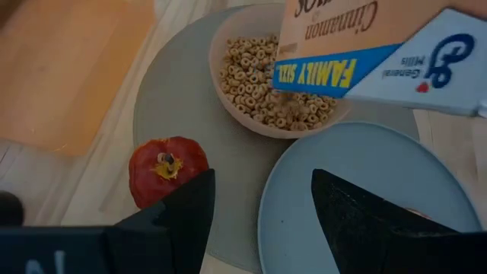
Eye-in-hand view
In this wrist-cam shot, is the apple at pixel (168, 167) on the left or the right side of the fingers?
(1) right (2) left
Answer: (2)
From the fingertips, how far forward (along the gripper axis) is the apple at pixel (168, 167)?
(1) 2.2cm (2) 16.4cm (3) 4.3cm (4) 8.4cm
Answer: (4)
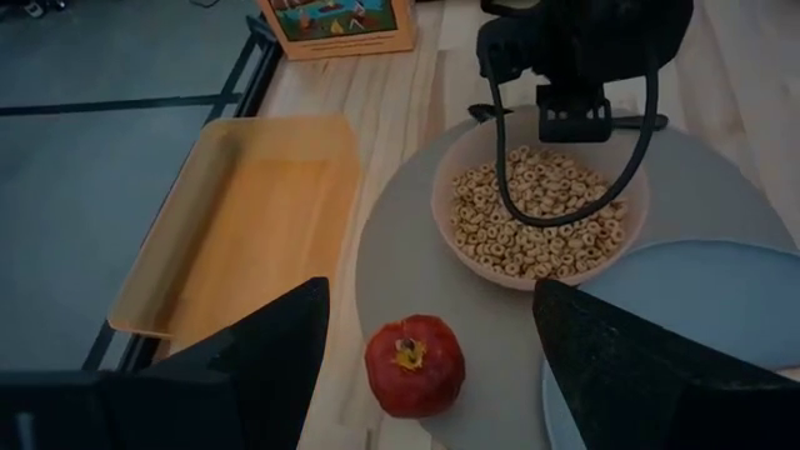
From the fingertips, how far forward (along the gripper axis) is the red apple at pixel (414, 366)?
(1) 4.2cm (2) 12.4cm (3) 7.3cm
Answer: (2)
